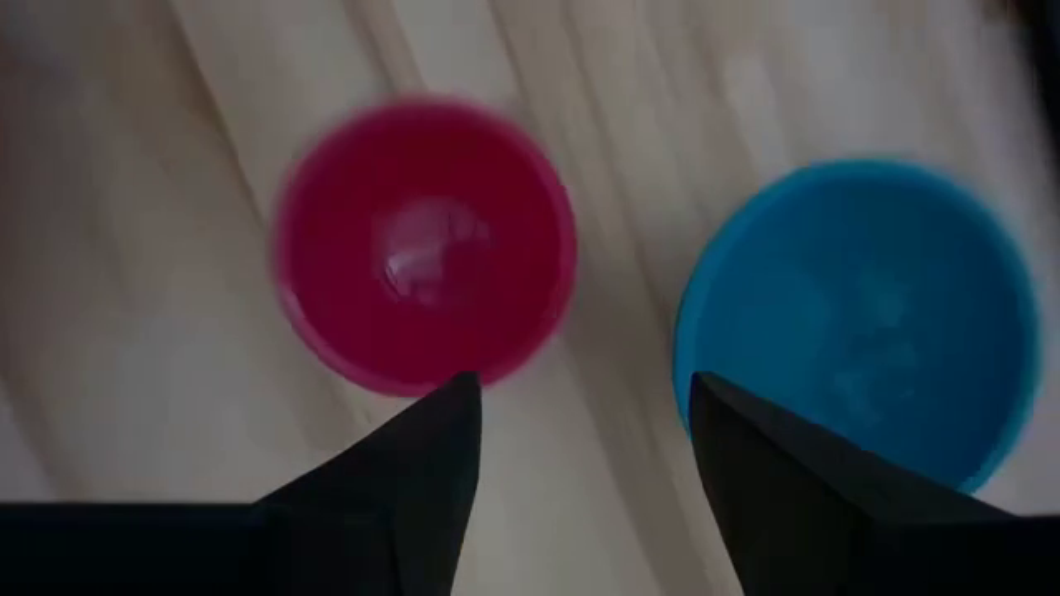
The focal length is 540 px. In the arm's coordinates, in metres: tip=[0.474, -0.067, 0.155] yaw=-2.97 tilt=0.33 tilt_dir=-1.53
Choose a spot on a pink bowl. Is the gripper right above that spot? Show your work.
Pink bowl: at (424, 247)
Going straight down, the gripper lands at: (548, 339)
Gap right in the picture ≈ -0.055 m
Gap up in the picture ≈ 0.039 m
Picture right, in the arm's axes = (cos(yaw), sin(yaw)) = (cos(-2.97), sin(-2.97)) = (-0.985, -0.171)
Picture up, in the arm's axes = (-sin(yaw), cos(yaw)) = (0.171, -0.985)
Move = gap right · picture right + gap up · picture up = -0.055 · (-0.985, -0.171) + 0.039 · (0.171, -0.985) = (0.061, -0.029) m
Goal = tip + move = (0.474, -0.067) + (0.061, -0.029) = (0.535, -0.096) m
Distance to move = √(0.061² + (-0.029)²) = 0.068 m
Lined up (within 0.02 m)? 0.068 ≥ 0.02, so no
